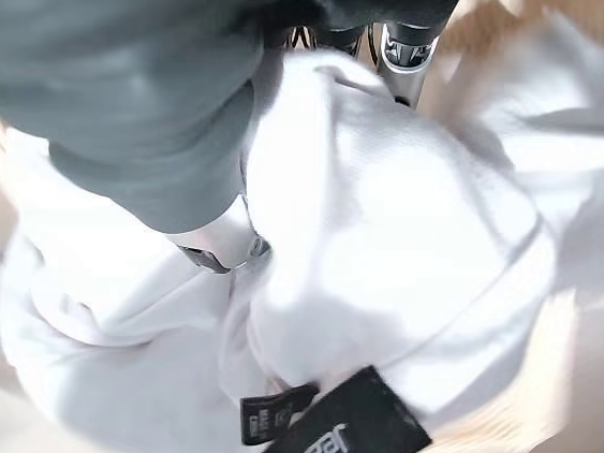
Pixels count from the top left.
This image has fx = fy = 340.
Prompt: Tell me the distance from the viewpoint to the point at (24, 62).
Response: Approximately 2.0 inches.

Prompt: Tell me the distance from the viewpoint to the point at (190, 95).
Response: Approximately 2.5 inches.

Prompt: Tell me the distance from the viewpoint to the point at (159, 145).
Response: Approximately 2.7 inches.

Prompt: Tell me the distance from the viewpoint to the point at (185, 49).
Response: Approximately 2.2 inches.

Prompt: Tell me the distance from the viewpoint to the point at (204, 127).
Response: Approximately 2.9 inches.

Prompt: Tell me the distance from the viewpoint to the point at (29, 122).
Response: Approximately 2.5 inches.

